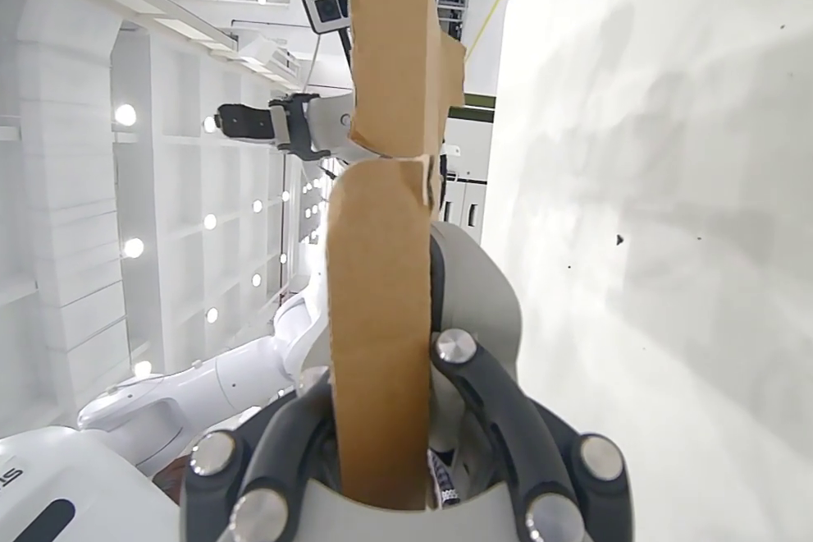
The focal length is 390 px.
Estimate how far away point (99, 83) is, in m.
3.957
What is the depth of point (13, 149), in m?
3.457
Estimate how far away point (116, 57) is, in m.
4.282
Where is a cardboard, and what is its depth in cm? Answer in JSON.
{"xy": [408, 69], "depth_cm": 9.1}
